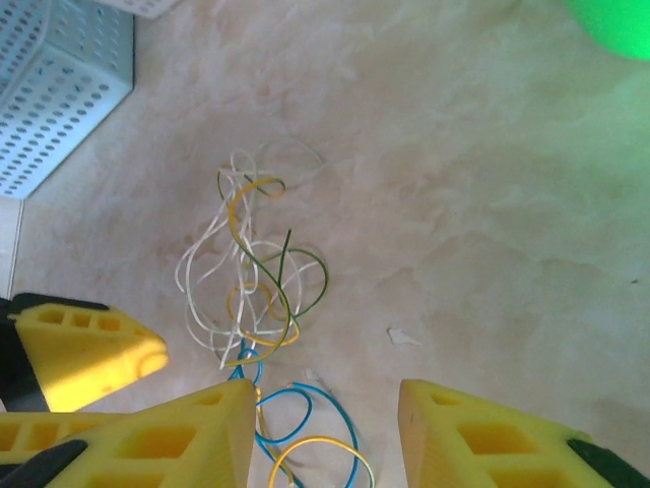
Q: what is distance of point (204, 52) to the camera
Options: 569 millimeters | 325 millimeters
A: 325 millimeters
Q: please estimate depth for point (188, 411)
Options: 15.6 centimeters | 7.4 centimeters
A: 7.4 centimeters
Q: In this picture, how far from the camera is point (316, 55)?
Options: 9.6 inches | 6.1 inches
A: 9.6 inches
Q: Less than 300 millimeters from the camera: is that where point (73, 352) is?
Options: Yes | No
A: Yes
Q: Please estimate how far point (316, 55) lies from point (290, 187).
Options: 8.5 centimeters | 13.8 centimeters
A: 8.5 centimeters
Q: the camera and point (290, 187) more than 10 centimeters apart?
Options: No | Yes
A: Yes
